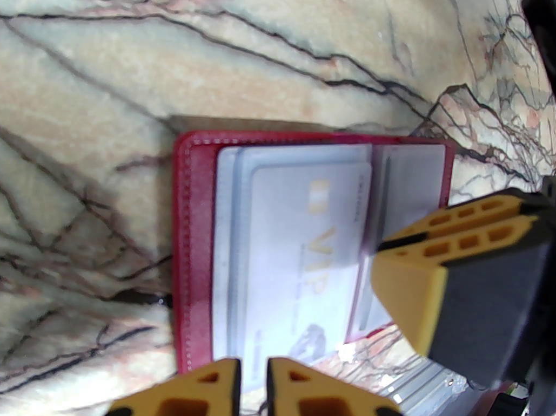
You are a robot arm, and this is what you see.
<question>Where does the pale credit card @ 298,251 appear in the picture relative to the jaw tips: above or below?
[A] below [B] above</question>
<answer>B</answer>
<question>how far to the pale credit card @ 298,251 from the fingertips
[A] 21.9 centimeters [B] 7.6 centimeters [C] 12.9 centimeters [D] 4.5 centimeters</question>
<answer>D</answer>
